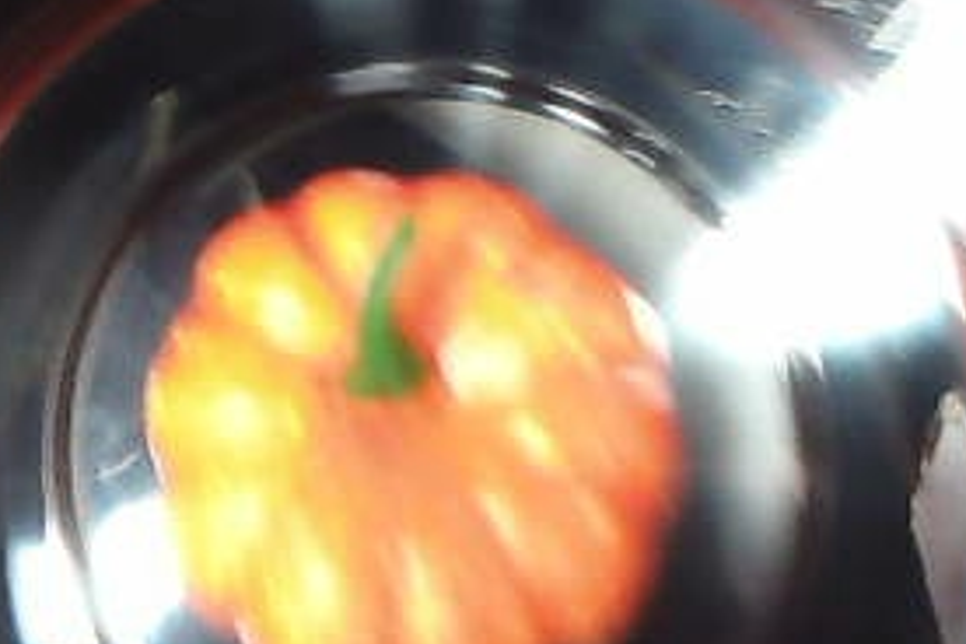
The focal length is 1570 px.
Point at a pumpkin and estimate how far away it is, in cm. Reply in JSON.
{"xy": [411, 428], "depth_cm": 21.4}
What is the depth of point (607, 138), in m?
0.294
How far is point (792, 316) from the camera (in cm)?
28.3
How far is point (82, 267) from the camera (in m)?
0.292
